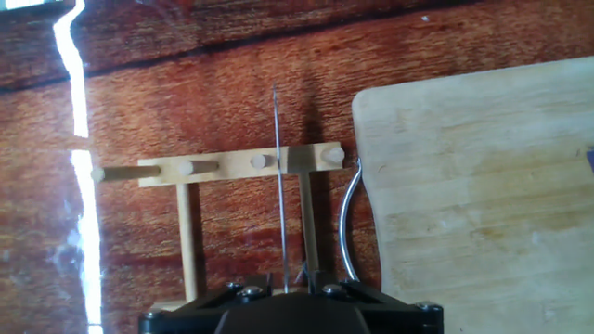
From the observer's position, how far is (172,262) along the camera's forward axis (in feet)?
1.093

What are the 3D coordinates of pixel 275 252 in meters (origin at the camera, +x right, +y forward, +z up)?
(-0.020, 0.334, -0.072)

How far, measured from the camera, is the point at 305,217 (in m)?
0.331

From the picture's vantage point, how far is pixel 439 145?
12.63 inches

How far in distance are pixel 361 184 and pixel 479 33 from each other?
0.156 m

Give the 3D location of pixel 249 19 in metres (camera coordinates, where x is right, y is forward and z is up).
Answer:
(-0.041, 0.341, 0.116)

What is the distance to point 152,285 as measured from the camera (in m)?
0.332

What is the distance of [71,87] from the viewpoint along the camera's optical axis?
0.337 metres

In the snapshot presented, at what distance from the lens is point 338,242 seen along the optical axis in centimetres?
33.2

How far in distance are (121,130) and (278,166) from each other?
5.19 inches

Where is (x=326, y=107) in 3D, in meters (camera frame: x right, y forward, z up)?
(0.021, 0.339, 0.045)

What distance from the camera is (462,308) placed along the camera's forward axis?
0.319m

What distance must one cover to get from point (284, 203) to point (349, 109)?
0.092 m

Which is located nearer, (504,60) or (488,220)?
(488,220)

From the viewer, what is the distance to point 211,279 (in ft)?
1.092

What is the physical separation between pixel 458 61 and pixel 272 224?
20.0cm

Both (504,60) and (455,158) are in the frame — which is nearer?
(455,158)

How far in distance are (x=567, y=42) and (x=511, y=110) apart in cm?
8.4

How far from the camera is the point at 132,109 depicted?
33.7cm

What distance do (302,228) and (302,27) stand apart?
163mm

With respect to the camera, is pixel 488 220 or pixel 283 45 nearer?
pixel 488 220
